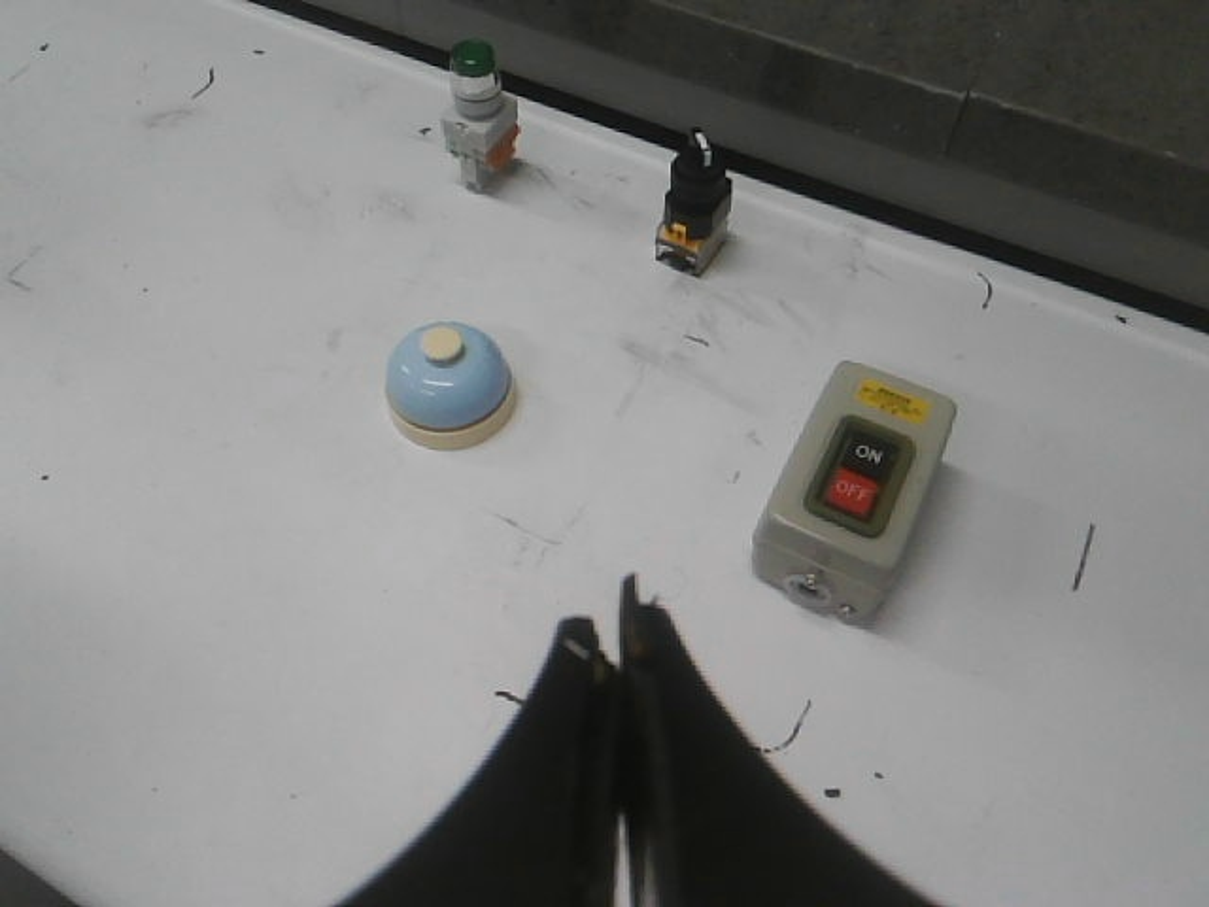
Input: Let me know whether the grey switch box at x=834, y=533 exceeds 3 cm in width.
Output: Yep.
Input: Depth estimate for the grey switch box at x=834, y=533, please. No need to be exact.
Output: 36 cm.
